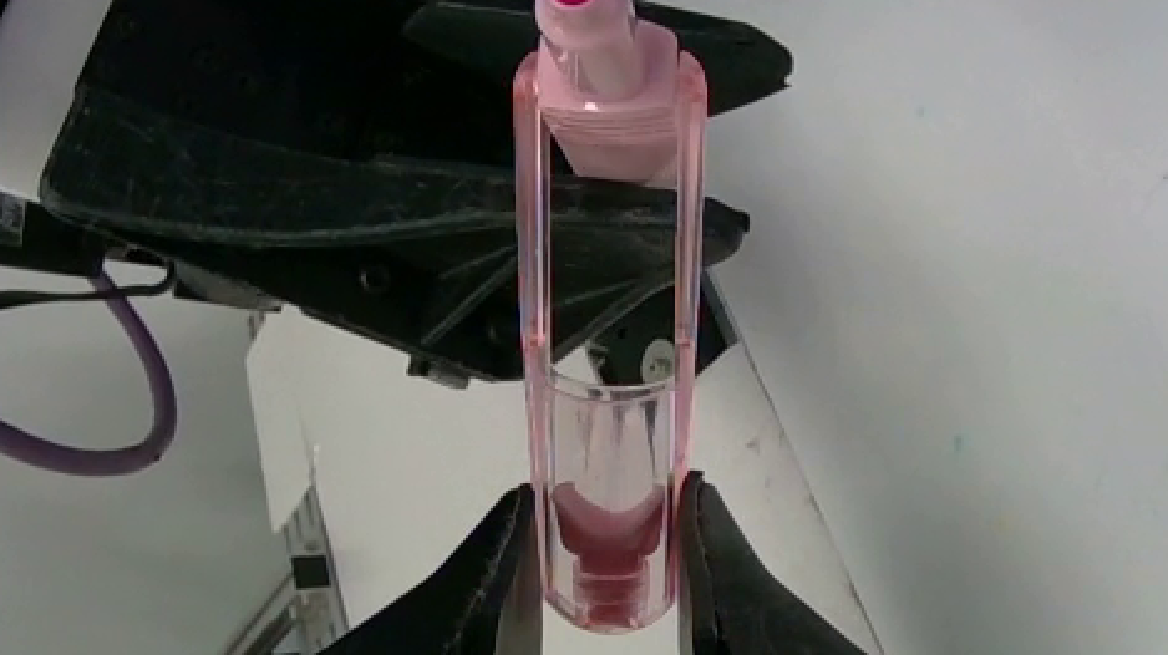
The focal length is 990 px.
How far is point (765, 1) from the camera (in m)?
0.472
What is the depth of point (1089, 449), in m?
0.341
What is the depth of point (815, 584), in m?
0.432
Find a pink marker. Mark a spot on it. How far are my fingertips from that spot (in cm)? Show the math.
Where the fingertips would meet: pixel (615, 501), depth ≈ 14.9 cm
Pink marker: pixel (608, 85), depth ≈ 12.5 cm
Forward = object depth - fingertip depth = 12.5 - 14.9 = -2.4 cm
Right of the fingertips ≈ 0.0 cm
Down from the fingertips ≈ -5.6 cm
Distance = sqrt(forward^2 + right^2 + down^2) = sqrt((-2.4)^2 + 0.0^2 + (-5.6)^2) = 6.1 cm
